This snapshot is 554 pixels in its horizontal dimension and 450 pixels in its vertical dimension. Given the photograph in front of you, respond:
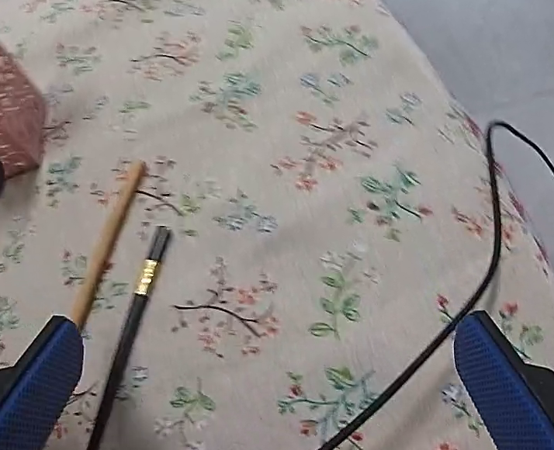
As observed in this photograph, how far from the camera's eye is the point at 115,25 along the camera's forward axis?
14.35 inches

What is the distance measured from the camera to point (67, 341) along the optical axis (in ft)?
0.342

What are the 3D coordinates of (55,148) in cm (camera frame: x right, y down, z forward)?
(-16.3, -5.4, 32.3)

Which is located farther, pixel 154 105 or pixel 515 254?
pixel 154 105

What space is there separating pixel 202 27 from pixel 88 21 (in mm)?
115

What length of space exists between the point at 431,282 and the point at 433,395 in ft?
0.182

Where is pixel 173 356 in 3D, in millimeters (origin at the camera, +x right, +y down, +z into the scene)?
(-54, 69, 239)

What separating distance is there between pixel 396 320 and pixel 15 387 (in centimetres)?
18.0

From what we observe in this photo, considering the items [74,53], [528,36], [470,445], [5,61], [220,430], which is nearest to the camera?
[470,445]

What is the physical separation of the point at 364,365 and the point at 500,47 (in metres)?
0.566

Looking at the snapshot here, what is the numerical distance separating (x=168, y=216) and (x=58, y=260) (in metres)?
0.079

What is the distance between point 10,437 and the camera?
74mm

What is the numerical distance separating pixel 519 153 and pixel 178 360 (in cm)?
48.0

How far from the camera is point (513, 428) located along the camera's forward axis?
0.265 ft

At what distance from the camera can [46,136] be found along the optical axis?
1.090ft

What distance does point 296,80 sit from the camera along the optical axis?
296 millimetres

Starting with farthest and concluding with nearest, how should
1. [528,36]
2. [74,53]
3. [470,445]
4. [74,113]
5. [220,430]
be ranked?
[528,36], [74,53], [74,113], [220,430], [470,445]

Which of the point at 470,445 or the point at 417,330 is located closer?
the point at 470,445

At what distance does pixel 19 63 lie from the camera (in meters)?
0.369

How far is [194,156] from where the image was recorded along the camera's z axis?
0.290 metres

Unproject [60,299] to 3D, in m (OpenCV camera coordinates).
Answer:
(-0.131, 0.047, 0.268)

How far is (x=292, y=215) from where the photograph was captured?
257mm

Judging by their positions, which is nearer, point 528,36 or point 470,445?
point 470,445
